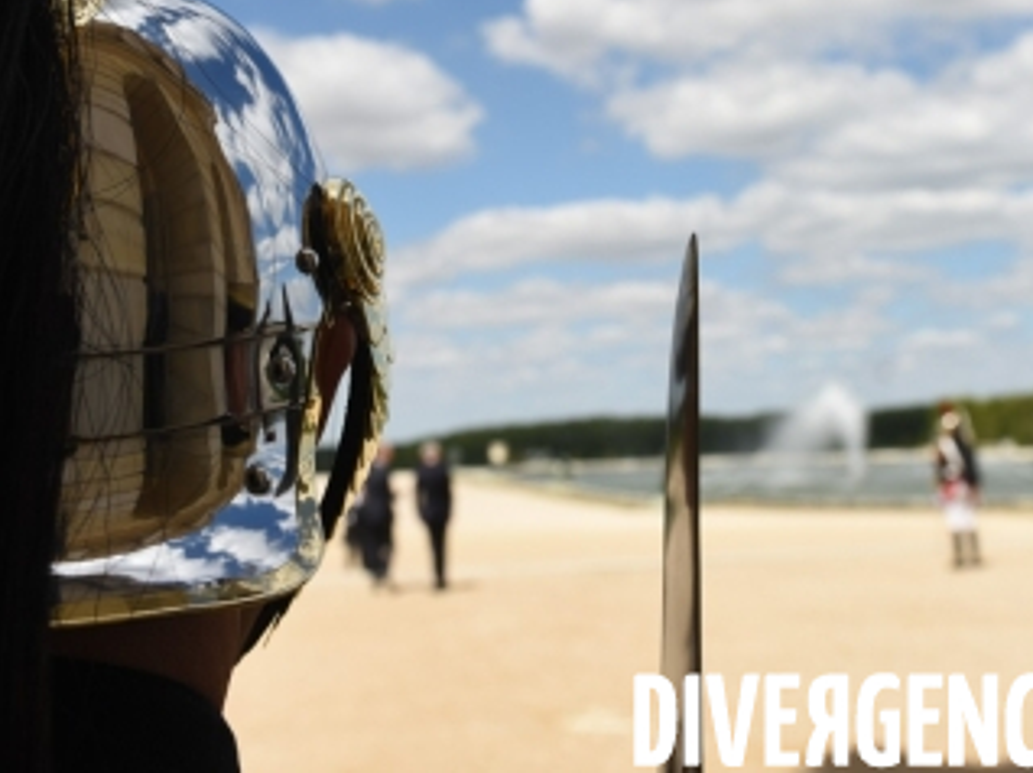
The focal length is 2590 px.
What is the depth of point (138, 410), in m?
0.919
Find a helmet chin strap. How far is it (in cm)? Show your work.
Location: (336, 475)
Edges: (245, 654), (371, 345)
Span in the image = sqrt((371 - 245)^2 + (654 - 345)^2) = 334 px
Physical span: about 14.1 cm
Distance = focal length * physical span / span in the image = 2590 * 14.1 / 334 = 109.3 cm
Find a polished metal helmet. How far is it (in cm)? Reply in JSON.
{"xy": [196, 274], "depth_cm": 94.2}
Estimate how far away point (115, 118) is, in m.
0.916
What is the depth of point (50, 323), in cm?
83.1
